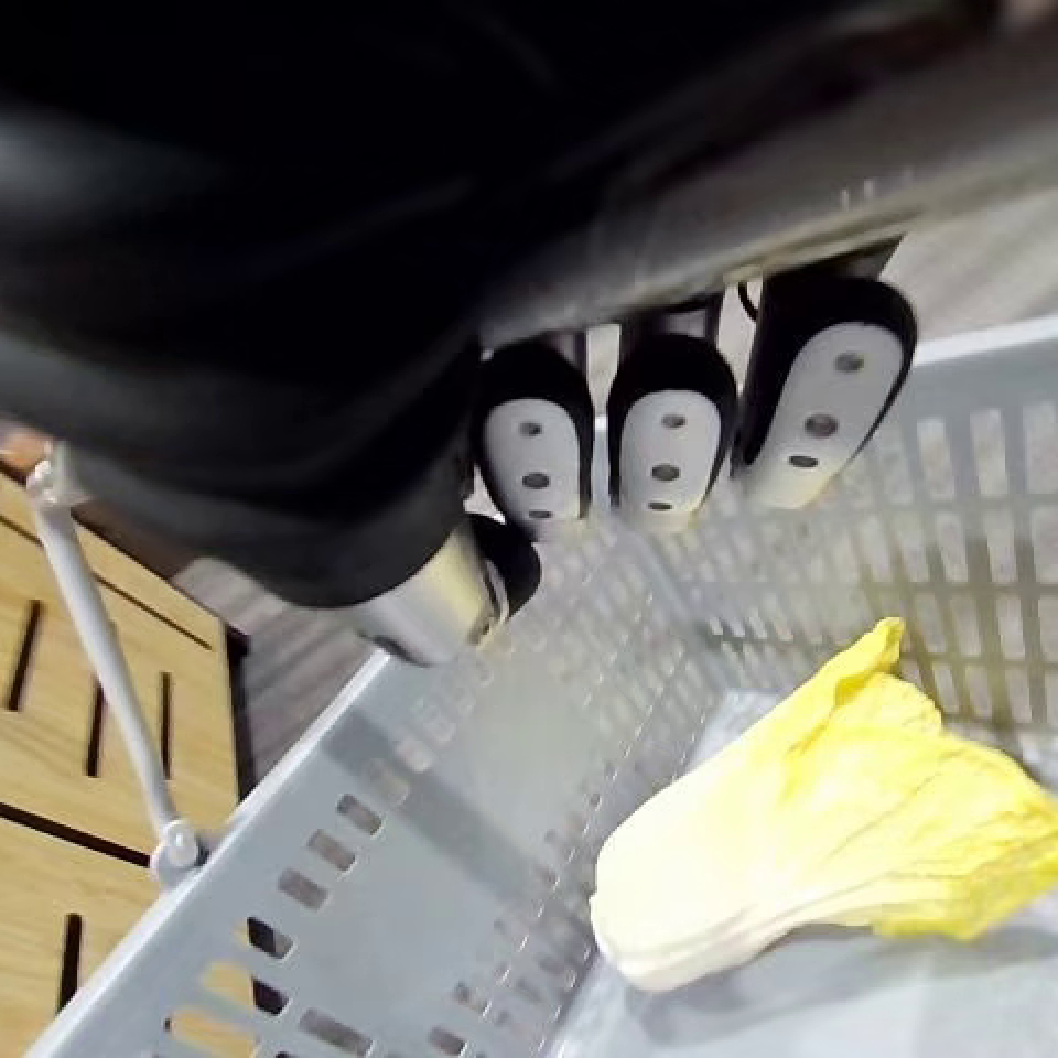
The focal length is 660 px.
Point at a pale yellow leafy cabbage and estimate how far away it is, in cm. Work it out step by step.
Position in the image: (845, 814)
Endpoints: (662, 989), (978, 745)
Size in pixels = √((978 - 662)² + (989 - 745)²) = 399 px
Real size ≈ 14.8 cm
Distance from the camera = focal length · real size / size in pixels = 660 · 14.8 / 399 = 24.5 cm
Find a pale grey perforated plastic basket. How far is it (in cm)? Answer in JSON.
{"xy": [1052, 505], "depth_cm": 21.9}
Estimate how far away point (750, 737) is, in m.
0.268
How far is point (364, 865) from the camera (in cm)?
24.5
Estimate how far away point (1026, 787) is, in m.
0.225
